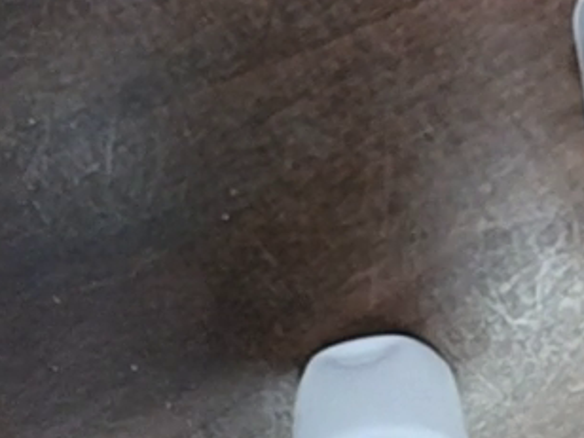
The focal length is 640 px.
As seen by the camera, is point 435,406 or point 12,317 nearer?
point 435,406

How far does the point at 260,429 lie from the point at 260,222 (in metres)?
0.043

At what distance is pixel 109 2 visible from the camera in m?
0.102

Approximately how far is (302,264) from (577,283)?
0.051 m

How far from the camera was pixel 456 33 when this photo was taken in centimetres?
9.9

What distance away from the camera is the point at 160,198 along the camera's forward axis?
0.111m

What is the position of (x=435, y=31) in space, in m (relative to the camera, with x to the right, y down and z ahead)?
(0.023, -0.031, 0.099)

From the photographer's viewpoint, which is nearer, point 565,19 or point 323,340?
point 565,19

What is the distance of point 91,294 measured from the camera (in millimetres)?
118

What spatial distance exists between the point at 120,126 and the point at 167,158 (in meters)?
0.010

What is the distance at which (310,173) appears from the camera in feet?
0.354

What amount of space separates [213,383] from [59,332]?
0.032m

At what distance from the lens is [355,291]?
11.3 cm

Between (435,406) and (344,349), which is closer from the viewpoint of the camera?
(435,406)

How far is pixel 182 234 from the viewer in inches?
4.44

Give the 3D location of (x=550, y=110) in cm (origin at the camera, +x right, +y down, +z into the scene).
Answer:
(4.4, -1.8, 10.1)

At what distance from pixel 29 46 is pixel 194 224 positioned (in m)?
0.044

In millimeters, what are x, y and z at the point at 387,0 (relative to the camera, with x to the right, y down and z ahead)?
(15, -35, 98)

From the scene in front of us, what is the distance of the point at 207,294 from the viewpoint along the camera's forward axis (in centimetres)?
11.6

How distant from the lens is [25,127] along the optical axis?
11.0 cm
